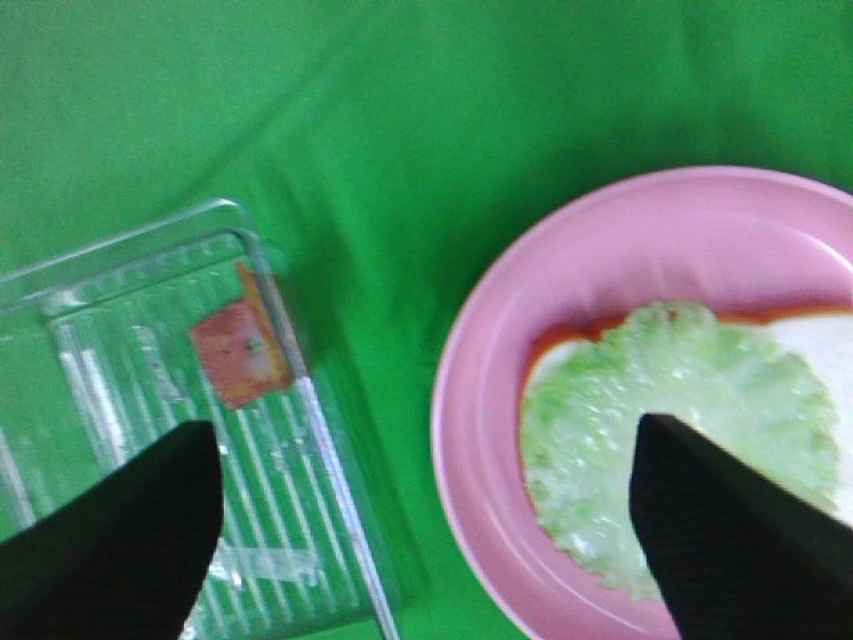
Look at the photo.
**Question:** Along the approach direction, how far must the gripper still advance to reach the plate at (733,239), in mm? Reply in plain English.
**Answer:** To be level with the plate at (733,239), the gripper must still advance 145 millimeters.

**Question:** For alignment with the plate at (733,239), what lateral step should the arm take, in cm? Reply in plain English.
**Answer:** The lateral move that lines the hand up with the plate at (733,239) is 12.3 centimeters to the right.

